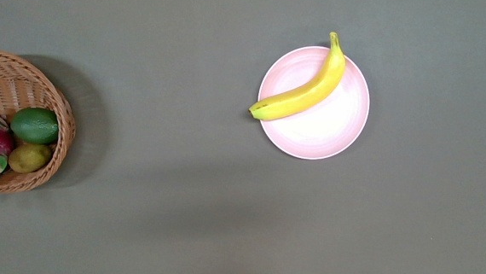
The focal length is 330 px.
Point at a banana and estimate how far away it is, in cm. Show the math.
Pixel: (300, 96)
Edges: (270, 119), (342, 52)
Size in pixels = sqrt((342 - 270)**2 + (119 - 52)**2) = 98 px
Actual size ~ 16.4 cm
Depth = focal length * actual size / size in pixels = 330 * 16.4 / 98 = 55.2 cm
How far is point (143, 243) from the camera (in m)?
0.67
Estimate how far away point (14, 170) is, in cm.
58.3
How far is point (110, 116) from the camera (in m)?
0.62
